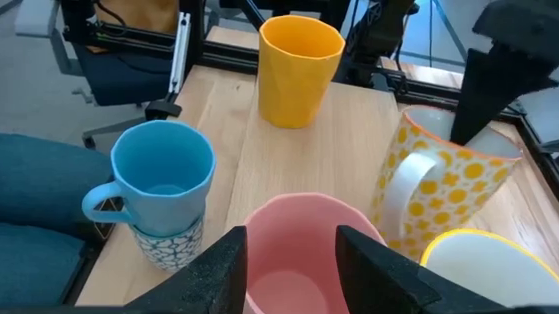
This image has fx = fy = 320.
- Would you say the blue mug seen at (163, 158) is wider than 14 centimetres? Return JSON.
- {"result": false}
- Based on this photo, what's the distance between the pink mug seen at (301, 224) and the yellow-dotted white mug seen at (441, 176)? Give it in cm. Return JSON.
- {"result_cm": 10.3}
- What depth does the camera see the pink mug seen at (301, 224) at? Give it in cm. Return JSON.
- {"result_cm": 21.4}
